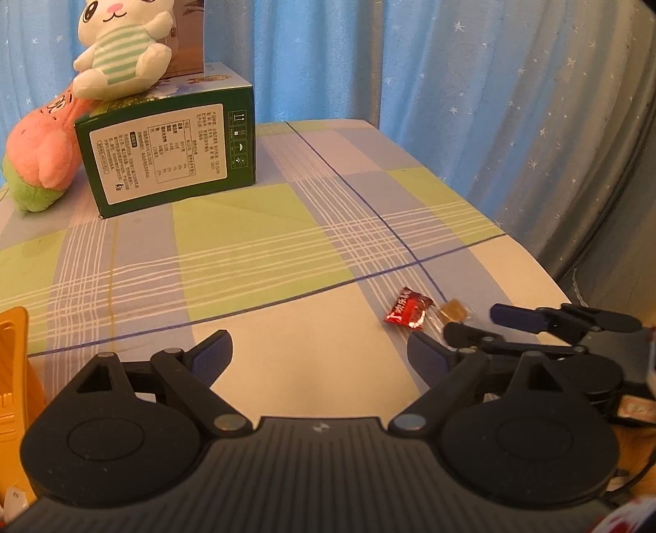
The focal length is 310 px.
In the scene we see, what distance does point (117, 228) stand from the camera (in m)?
0.286

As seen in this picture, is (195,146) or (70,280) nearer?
(70,280)

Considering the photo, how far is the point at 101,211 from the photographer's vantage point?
0.287 metres

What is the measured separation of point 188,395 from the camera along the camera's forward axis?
0.068 metres

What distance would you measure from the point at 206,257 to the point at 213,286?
0.125 ft

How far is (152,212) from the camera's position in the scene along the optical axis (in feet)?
1.024

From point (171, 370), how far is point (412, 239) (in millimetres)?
293

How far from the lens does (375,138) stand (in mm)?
525

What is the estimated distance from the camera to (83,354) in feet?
0.606

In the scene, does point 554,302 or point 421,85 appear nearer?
point 554,302

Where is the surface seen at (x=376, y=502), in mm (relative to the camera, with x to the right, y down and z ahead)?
(8, 39, 39)

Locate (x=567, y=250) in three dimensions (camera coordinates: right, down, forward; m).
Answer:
(0.983, -0.061, 0.978)

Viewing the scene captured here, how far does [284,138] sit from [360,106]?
219 millimetres

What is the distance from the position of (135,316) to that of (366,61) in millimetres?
585

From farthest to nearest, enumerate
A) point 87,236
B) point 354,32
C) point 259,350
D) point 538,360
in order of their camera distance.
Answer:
point 354,32 > point 87,236 > point 259,350 > point 538,360

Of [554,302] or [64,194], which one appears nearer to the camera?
[554,302]

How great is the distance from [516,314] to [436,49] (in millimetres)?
640

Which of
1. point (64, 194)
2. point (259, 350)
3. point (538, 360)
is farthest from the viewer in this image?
point (64, 194)

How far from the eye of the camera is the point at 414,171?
17.58 inches

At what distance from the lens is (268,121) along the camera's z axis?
634mm

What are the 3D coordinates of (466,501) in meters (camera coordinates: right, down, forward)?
(0.024, 0.040, 0.037)

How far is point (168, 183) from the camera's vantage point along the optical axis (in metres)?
0.310

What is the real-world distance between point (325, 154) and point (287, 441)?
44.7cm
